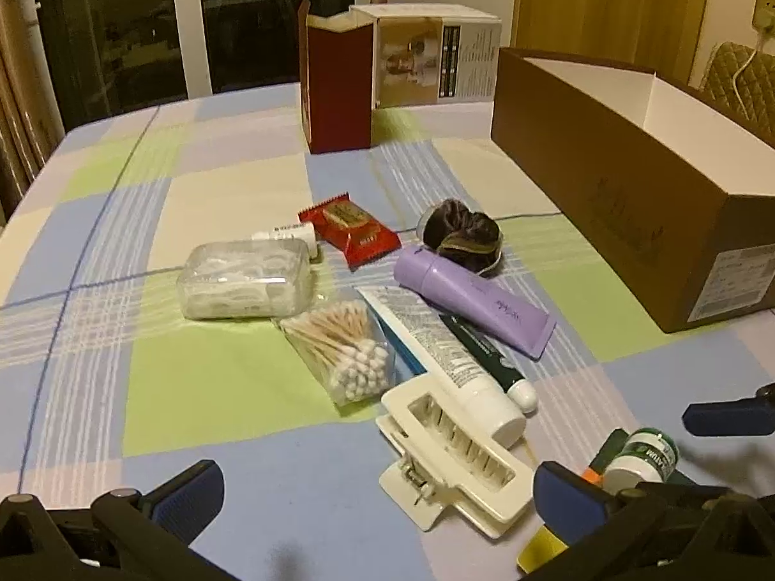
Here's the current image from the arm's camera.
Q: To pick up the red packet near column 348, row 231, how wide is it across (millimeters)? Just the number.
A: 36
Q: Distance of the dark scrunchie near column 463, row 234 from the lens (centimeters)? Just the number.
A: 32.4
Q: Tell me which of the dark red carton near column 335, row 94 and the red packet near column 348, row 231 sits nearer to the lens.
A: red packet
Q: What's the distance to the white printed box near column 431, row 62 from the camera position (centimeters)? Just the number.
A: 54.9
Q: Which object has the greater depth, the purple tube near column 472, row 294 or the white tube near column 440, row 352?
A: purple tube
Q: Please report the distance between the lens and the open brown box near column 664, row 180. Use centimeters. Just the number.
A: 26.6
